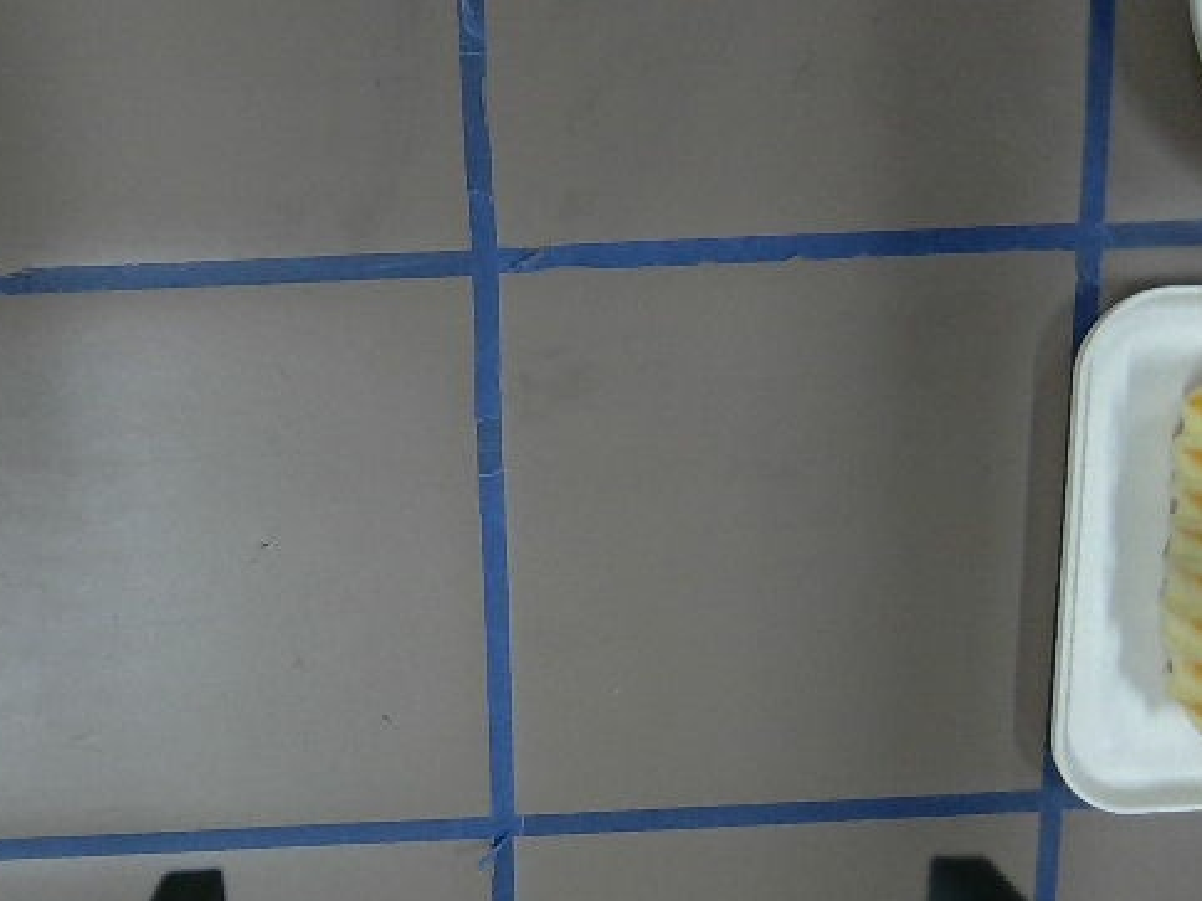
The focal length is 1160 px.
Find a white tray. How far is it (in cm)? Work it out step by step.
Location: (1128, 748)
Edges: (1162, 291), (1162, 810)
Size in the image = 810 - 291 = 519 px
Physical size ≈ 22.1 cm
Depth = focal length * physical size / size in the image = 1160 * 22.1 / 519 = 49.4 cm
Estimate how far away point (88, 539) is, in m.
0.468
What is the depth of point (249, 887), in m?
0.501
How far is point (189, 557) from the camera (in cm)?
47.0
